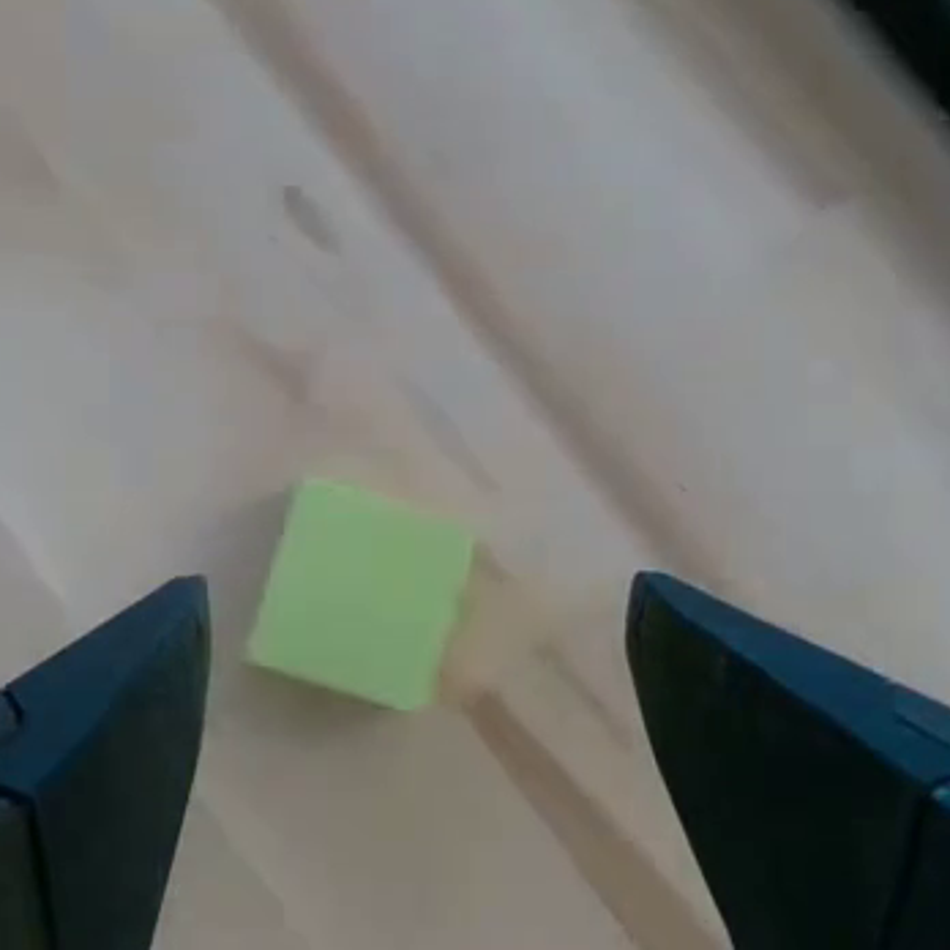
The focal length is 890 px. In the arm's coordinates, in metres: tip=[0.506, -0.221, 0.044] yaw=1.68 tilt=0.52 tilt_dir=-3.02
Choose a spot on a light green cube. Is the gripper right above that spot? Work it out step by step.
Light green cube: pixel (364, 593)
Spot straight below the gripper: (414, 609)
Offset right in the picture ≈ -0.008 m
Offset up in the picture ≈ 0.003 m
Picture right, in the arm's axes = (cos(yaw), sin(yaw)) = (cos(1.68), sin(1.68)) = (-0.109, 0.994)
Picture up, in the arm's axes = (-sin(yaw), cos(yaw)) = (-0.994, -0.109)
Move = offset right × picture right + offset up × picture up = -0.008 × (-0.109, 0.994) + 0.003 × (-0.994, -0.109) = (-0.002, -0.008) m
Goal = tip + move = (0.506, -0.221) + (-0.002, -0.008) = (0.504, -0.229) m
Length of the move = √((-0.002)² + (-0.008)²) = 0.008 m
Lined up (within 0.02 m)? 0.008 < 0.02, so yes
